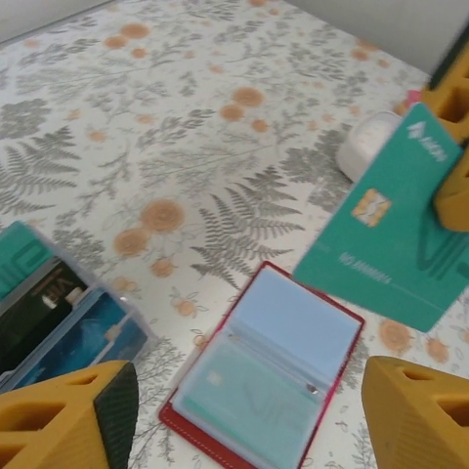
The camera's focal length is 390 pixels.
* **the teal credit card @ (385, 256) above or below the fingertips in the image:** above
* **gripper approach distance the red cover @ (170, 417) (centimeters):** 11.9
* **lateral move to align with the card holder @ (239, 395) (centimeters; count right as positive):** -0.4
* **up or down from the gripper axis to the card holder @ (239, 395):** down
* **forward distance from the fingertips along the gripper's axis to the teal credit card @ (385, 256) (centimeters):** 3.1
